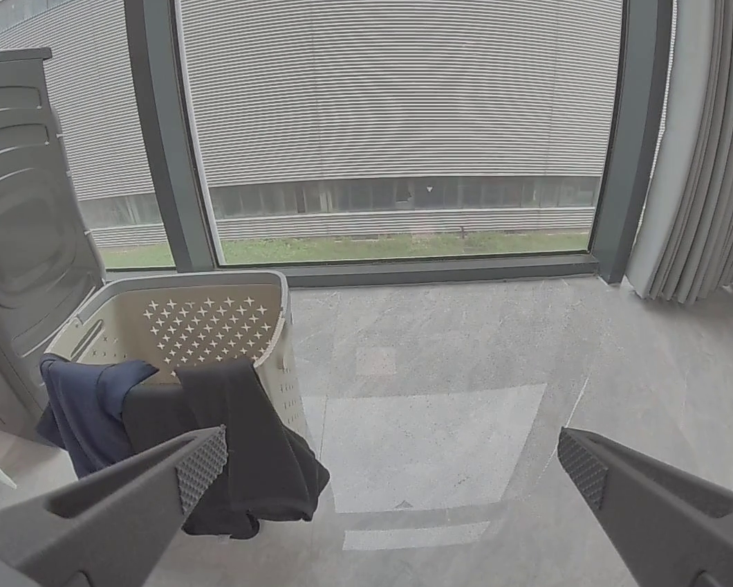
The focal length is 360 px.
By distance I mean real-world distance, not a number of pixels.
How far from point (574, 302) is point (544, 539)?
0.770 metres

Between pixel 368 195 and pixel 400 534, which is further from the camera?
pixel 368 195

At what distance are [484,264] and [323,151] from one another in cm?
66.0

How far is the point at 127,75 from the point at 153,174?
35.5 centimetres

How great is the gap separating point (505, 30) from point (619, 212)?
0.699 meters

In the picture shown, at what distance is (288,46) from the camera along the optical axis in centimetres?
88.1

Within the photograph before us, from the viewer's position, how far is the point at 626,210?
0.988 metres

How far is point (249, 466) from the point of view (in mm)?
420

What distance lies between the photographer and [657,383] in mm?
748

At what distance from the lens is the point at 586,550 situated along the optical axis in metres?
0.480

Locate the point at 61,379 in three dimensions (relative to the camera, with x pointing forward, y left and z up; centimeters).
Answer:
(40.2, 41.3, -12.7)

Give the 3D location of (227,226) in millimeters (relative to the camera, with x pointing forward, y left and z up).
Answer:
(1202, 486, 226)

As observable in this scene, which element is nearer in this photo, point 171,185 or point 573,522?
point 573,522

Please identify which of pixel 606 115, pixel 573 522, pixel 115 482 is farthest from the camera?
pixel 606 115

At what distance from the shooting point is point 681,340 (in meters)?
0.853

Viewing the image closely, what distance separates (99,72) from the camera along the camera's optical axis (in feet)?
2.847

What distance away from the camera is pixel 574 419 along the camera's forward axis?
2.329 feet

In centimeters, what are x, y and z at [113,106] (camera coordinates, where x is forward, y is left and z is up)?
(93.5, 83.3, 58.1)

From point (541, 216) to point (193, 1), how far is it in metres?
1.338

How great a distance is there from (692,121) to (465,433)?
1010mm

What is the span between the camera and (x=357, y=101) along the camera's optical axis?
975 mm

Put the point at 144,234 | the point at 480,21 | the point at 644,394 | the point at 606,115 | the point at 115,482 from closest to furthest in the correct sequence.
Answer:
1. the point at 115,482
2. the point at 644,394
3. the point at 480,21
4. the point at 606,115
5. the point at 144,234
